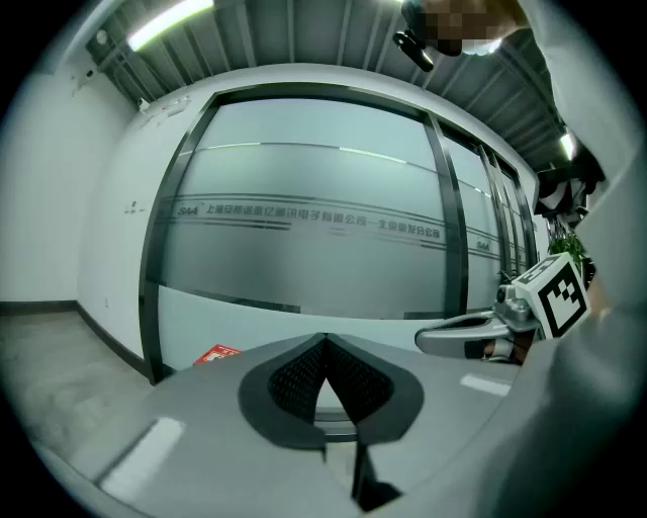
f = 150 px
1. If I'm looking through this camera, how far away is pixel column 369, row 299 in inches?
31.0
2. If I'm looking through this camera, how far away is pixel column 277, row 348 in inches?
3.2
3. If I'm looking through this camera, how far away is pixel column 327, row 163 in inches?
34.5
4. If I'm looking through this camera, how far away is pixel column 410, row 277 in inches?
31.8
